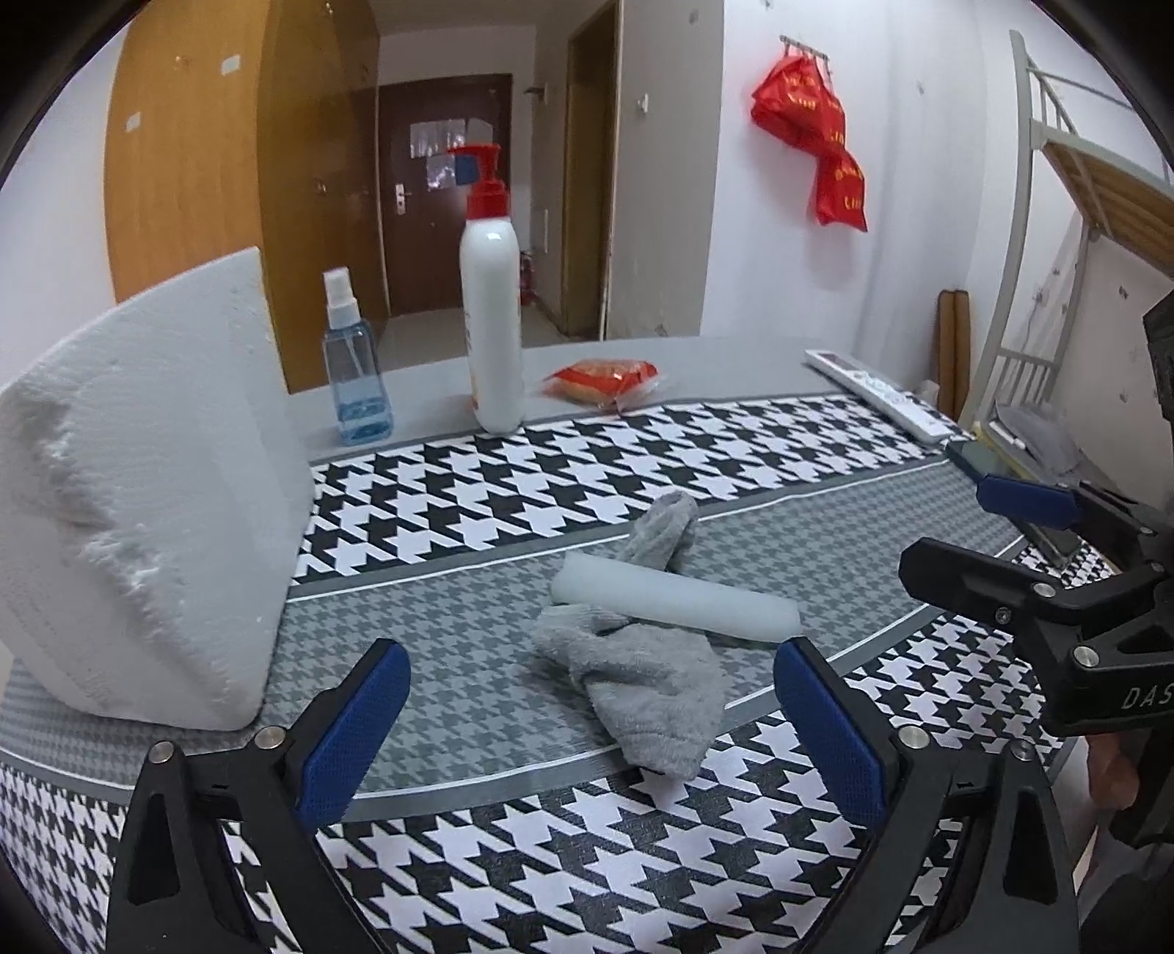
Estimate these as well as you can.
**Question:** Would you mind estimating how wide the white foam bar at 646,594 is? Report lengths in inches. Reply in plain English.
**Answer:** Side to side, the width of the white foam bar at 646,594 is about 0.8 inches.

**Question:** Can you tell me whether the white foam bar at 646,594 or the white remote is closer to the camera? Reply in plain English.
**Answer:** Of the white foam bar at 646,594 and the white remote, the one in front from the camera's view is the white foam bar.

